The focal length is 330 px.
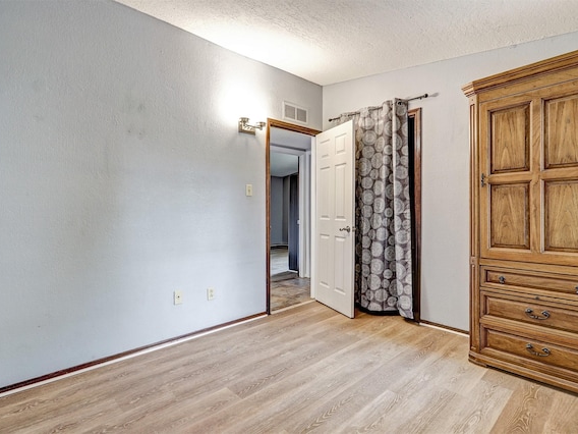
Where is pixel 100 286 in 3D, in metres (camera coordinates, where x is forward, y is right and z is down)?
(2.44, -1.35, 0.50)

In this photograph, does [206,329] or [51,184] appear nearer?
[51,184]

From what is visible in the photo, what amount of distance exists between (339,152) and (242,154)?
1041 mm

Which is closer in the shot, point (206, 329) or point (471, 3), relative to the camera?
point (471, 3)

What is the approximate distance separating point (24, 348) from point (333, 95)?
11.9 ft

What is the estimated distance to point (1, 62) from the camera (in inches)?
81.1

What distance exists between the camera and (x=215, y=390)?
82.4 inches

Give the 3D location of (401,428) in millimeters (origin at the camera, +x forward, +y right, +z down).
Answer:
(1698, 584, 1094)

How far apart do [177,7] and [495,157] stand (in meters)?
2.51

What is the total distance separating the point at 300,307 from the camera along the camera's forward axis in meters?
3.77

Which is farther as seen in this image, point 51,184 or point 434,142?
point 434,142

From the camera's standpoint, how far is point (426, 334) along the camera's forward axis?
2969 mm

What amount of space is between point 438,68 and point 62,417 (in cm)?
387

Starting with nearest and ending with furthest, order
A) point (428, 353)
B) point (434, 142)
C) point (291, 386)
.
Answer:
point (291, 386) → point (428, 353) → point (434, 142)

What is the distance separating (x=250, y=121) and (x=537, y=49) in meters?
2.54

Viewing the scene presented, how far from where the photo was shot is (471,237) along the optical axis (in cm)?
239

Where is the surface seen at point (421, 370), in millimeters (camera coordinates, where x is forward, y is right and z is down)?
(2298, 935, 1076)

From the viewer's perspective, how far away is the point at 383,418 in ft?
5.86

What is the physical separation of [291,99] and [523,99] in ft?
7.35

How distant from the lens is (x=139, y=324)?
8.69 feet

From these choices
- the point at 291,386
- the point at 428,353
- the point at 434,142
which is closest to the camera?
the point at 291,386

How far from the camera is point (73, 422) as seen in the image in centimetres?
182

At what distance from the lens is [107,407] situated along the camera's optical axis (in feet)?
6.37
